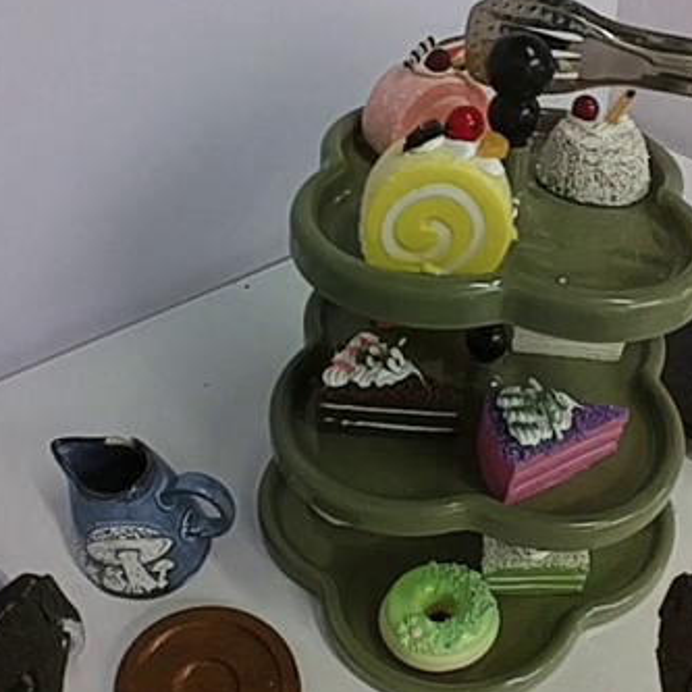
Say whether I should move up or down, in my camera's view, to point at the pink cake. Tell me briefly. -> Looks like up.
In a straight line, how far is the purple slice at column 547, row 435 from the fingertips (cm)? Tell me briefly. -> I estimate 23.2 cm.
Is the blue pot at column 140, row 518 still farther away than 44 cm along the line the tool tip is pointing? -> no
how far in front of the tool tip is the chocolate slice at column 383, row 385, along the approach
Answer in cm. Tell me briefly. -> About 21.9 cm along the axis.
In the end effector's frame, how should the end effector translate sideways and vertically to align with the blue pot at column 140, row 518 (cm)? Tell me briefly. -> Move 13.5 cm left and 21.9 cm down.
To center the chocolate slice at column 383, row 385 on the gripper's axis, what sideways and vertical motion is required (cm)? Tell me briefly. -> You'd move 0.8 cm right and 11.1 cm down.
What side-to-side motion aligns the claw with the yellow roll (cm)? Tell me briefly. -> That's 2.5 cm right.
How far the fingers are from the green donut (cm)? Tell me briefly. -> About 32.4 cm straight-line.
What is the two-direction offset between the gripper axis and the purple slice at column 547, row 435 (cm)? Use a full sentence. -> It's 8.2 cm right and 11.6 cm down in the gripper's frame.
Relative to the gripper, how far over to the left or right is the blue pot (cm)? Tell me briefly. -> My estimate is 13.5 cm left.
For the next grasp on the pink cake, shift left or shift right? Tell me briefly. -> right
